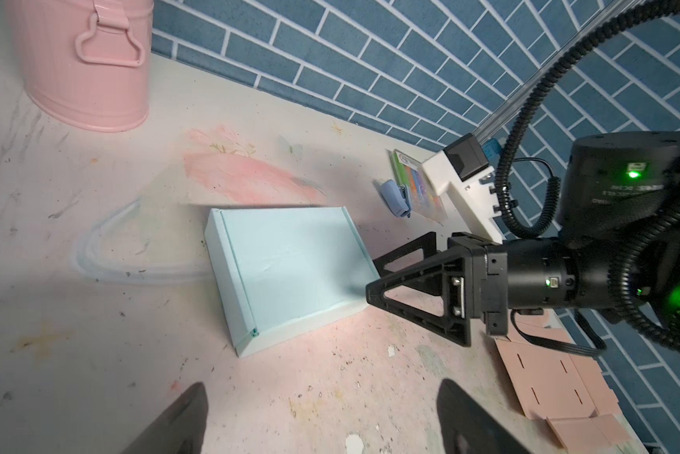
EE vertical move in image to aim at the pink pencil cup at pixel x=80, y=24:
Up.
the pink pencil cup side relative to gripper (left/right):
Left.
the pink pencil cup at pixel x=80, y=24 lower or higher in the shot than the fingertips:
Higher.
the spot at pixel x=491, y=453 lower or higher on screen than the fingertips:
Lower.
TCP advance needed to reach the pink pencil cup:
6.8 inches.
